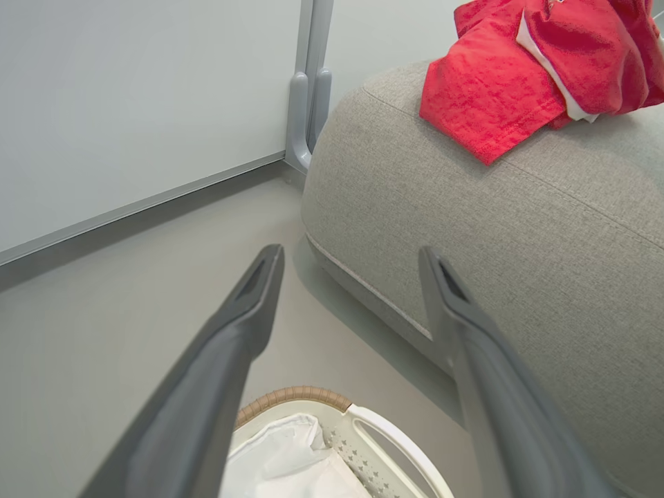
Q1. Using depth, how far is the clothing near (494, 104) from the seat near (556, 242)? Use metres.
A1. 0.131 m

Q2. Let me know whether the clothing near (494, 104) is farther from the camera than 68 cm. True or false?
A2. False

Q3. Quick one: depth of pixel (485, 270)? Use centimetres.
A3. 31.4 cm

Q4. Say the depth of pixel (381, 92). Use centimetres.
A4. 36.6 cm

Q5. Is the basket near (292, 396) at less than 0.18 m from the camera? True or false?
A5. False

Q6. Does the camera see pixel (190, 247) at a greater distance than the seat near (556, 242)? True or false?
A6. True

